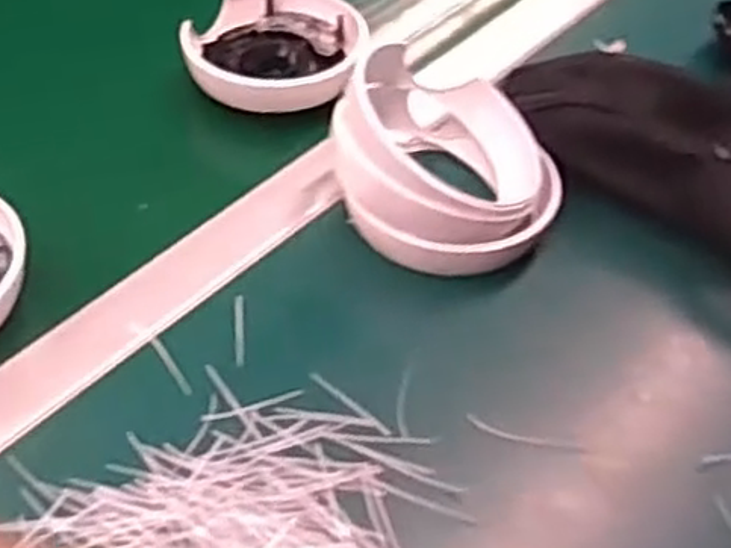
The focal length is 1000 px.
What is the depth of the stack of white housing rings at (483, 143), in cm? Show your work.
Edges: (334, 173), (560, 175)
True size ≈ 12.4 cm
Size in the image = √((560 - 334)² + (175 - 173)²) = 226 px
Distance = focal length · true size / size in the image = 1000 · 12.4 / 226 = 54.9 cm
